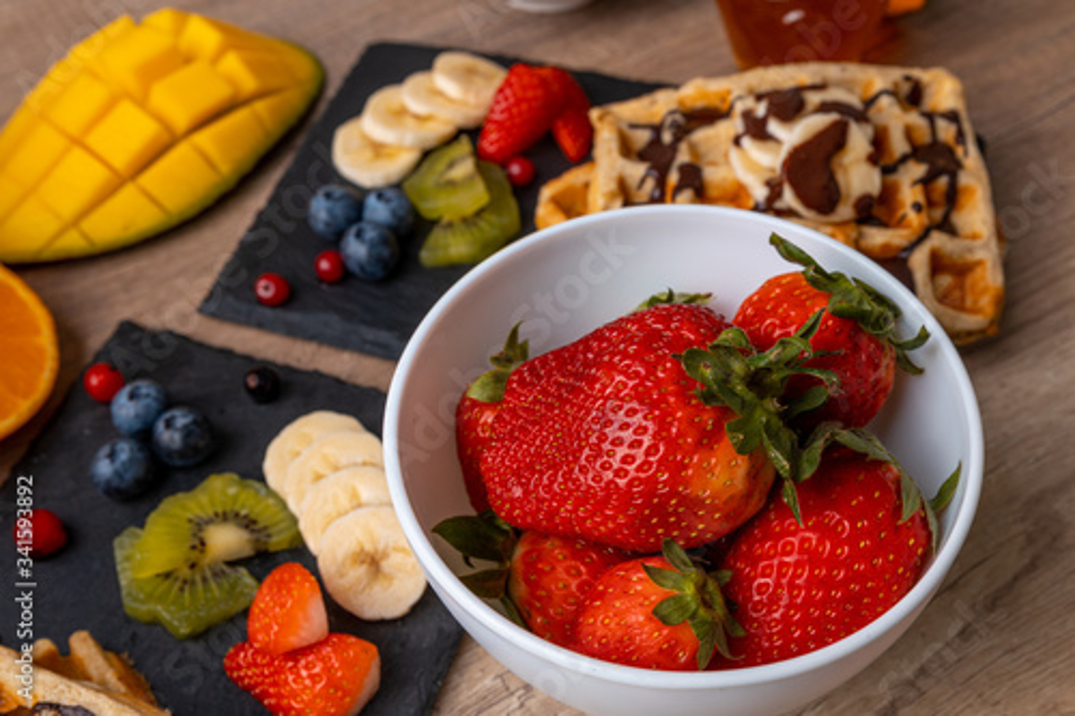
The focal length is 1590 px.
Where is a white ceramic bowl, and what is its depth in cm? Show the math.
Location: (570, 310)
Endpoints: (403, 358), (970, 521)
Size in the image = sqrt((970 - 403)**2 + (521 - 358)**2) = 590 px
Real size ~ 13.3 cm
Depth = focal length * real size / size in the image = 1590 * 13.3 / 590 = 35.8 cm
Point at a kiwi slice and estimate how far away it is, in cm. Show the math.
Location: (201, 553)
Endpoints: (125, 609), (276, 495)
Size in the image = sqrt((276 - 125)**2 + (609 - 495)**2) = 189 px
Real size ~ 5.0 cm
Depth = focal length * real size / size in the image = 1590 * 5.0 / 189 = 42.1 cm
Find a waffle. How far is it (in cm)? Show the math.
Location: (815, 170)
Endpoints: (592, 119), (992, 209)
Size in the image = sqrt((992 - 592)**2 + (209 - 119)**2) = 410 px
Real size ~ 11.7 cm
Depth = focal length * real size / size in the image = 1590 * 11.7 / 410 = 45.4 cm
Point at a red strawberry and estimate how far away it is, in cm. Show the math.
Location: (624, 439)
Endpoints: (491, 439), (764, 448)
Size in the image = sqrt((764 - 491)**2 + (448 - 439)**2) = 273 px
Real size ~ 5.6 cm
Depth = focal length * real size / size in the image = 1590 * 5.6 / 273 = 32.6 cm
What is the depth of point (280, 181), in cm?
52.1
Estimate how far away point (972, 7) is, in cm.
53.7
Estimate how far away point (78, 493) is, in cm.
44.8
